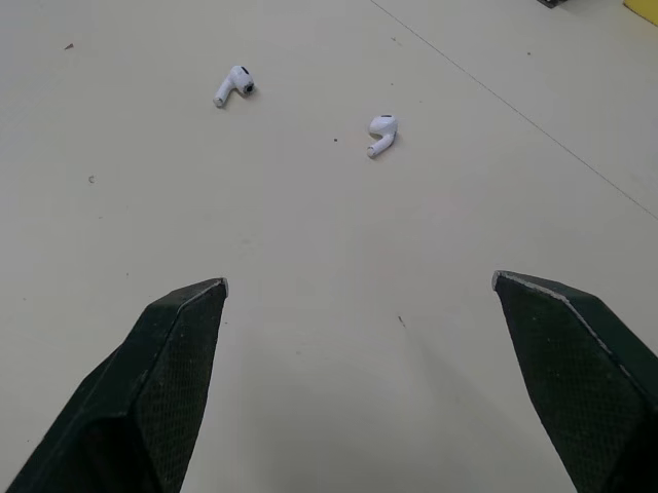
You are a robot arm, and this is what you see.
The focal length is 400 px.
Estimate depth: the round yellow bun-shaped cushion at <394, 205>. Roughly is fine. I don't see a round yellow bun-shaped cushion.
From where the camera sits, does the earbud at <235, 85> lie nearer than the surface at <638, 341>? no
